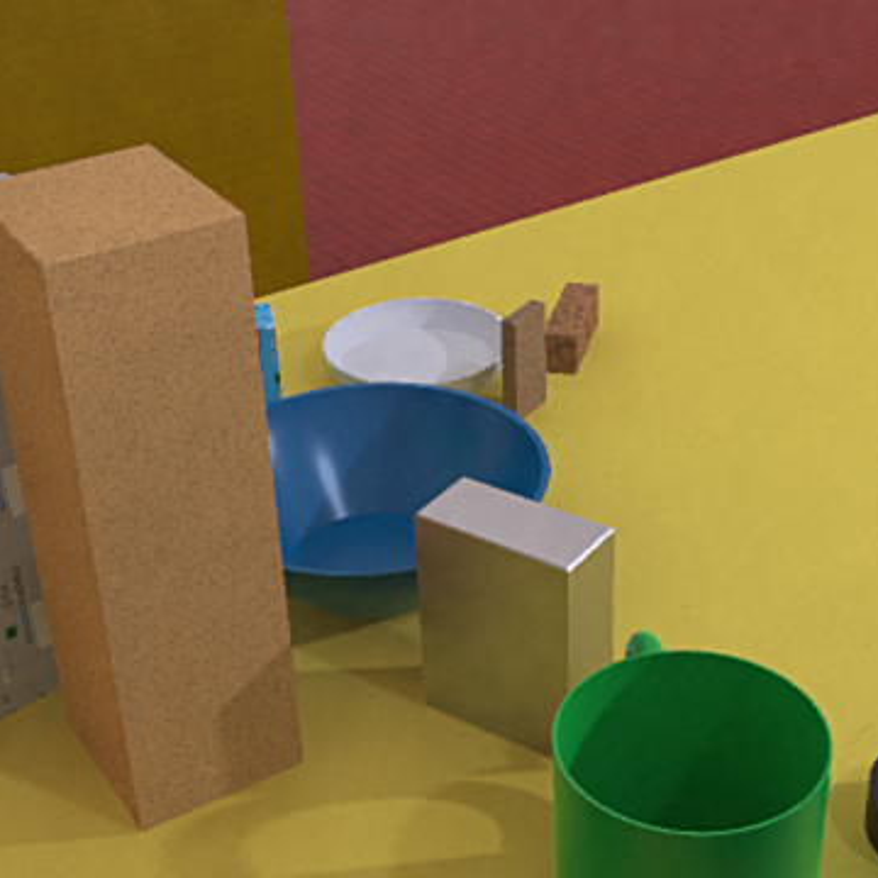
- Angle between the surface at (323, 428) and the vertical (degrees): 34
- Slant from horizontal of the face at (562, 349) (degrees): 90
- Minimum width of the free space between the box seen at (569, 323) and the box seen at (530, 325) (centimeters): 3
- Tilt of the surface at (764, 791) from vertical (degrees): 0
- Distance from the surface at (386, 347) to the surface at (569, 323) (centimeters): 10
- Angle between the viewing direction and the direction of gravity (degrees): 59
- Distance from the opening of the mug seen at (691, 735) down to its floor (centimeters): 8
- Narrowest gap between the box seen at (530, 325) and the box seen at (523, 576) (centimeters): 19
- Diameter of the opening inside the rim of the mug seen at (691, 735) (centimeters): 8
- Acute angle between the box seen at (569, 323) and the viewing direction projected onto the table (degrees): 17
